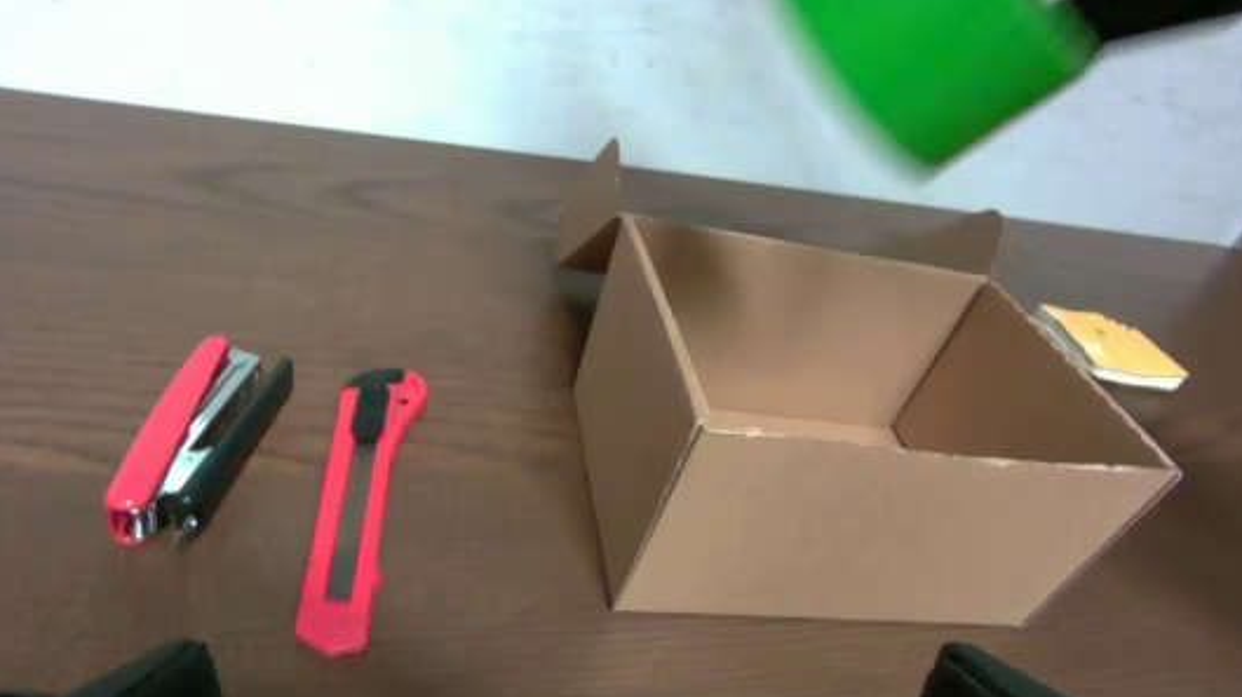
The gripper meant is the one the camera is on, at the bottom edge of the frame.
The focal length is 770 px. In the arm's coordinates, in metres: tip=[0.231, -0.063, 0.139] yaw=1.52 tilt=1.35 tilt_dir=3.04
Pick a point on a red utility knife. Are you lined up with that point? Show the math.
Red utility knife: at (383, 395)
Spot straight below the gripper: below the image
Error right in the image ≈ -0.052 m
Error up in the image ≈ 0.218 m
Image right, in the arm's axes = (cos(yaw), sin(yaw)) = (cos(1.52), sin(1.52)) = (0.051, 0.999)
Image up, in the arm's axes = (-sin(yaw), cos(yaw)) = (-0.999, 0.051)
Move = error right × image right + error up × image up = -0.052 × (0.051, 0.999) + 0.218 × (-0.999, 0.051) = (-0.220, -0.041) m
New position = tip + move = (0.231, -0.063) + (-0.220, -0.041) = (0.011, -0.104) m
Length of the move = √((-0.220)² + (-0.041)²) = 0.224 m
Lined up (within 0.02 m)? 0.224 ≥ 0.02, so no
